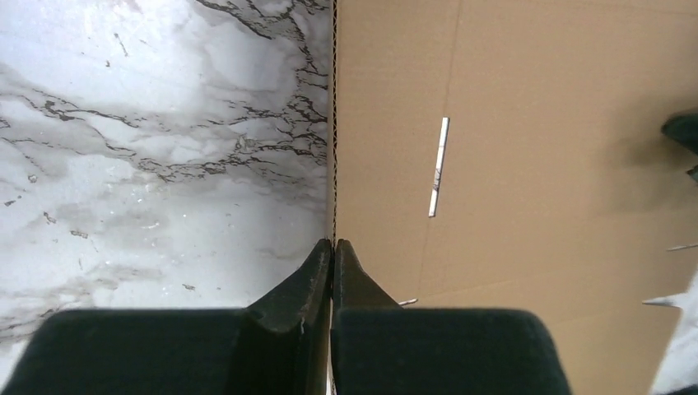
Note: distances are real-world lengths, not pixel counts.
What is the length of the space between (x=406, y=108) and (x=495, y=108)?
2.24 inches

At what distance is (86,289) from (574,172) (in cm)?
29.4

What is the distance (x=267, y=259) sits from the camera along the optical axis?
19.1 centimetres

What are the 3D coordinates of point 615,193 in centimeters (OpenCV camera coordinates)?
(19.8, -0.6, 26.6)

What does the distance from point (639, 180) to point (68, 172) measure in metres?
0.359

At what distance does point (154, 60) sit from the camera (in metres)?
0.140

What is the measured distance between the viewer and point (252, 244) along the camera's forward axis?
185 millimetres

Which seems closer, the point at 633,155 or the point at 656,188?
the point at 633,155

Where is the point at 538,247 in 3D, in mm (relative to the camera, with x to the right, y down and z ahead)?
(137, 34, 261)

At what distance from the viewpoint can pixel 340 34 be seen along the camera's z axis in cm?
15.8

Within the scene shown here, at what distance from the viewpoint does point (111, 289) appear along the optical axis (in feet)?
0.556

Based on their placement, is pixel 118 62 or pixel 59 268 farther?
pixel 59 268

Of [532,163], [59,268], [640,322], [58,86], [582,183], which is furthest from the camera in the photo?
[640,322]

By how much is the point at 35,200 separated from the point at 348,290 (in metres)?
0.142

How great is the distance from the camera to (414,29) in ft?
0.552

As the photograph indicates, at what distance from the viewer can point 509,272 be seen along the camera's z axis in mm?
261

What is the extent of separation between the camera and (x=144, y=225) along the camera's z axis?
16.3cm

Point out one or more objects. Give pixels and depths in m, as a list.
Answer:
- little slit (438, 169): 0.204 m
- paper box (510, 123): 0.208 m
- bare marble tabletop (165, 123): 0.150 m
